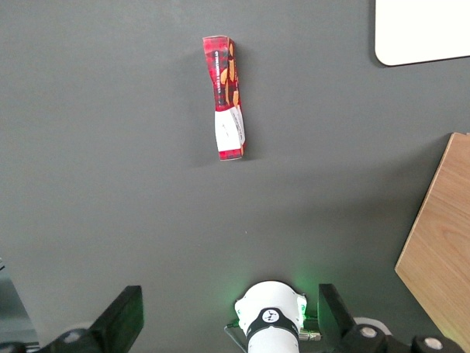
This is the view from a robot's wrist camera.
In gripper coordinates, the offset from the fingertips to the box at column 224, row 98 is 1.2 inches to the left, 5.8 inches up and 15.2 inches forward.
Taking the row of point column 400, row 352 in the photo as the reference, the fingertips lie above it.
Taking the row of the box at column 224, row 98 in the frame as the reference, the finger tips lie below it.
